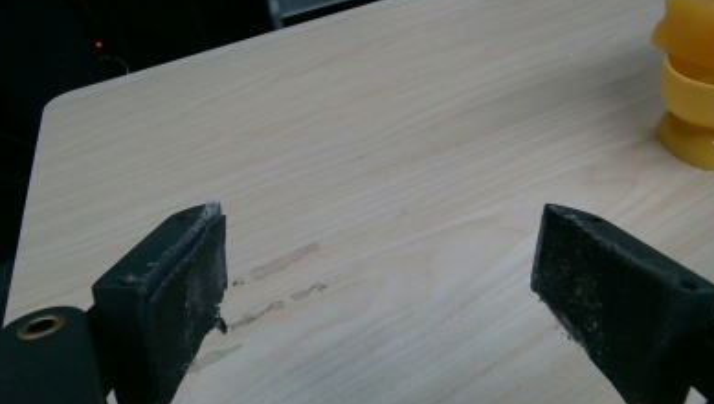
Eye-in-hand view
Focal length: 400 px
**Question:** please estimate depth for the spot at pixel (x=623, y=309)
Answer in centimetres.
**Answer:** 7.8 cm.

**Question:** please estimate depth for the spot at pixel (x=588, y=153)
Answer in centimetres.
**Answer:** 26.2 cm.

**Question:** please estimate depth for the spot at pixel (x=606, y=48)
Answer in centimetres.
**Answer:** 35.2 cm.

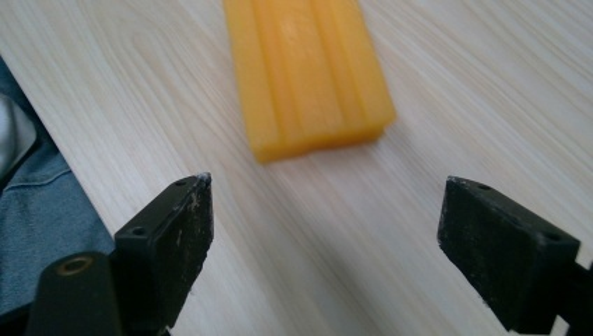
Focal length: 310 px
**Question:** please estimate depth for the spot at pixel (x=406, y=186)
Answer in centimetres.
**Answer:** 16.6 cm.

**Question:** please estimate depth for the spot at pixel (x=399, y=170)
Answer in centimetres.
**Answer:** 16.9 cm.

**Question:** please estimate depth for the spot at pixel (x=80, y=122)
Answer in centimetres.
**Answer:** 17.4 cm.

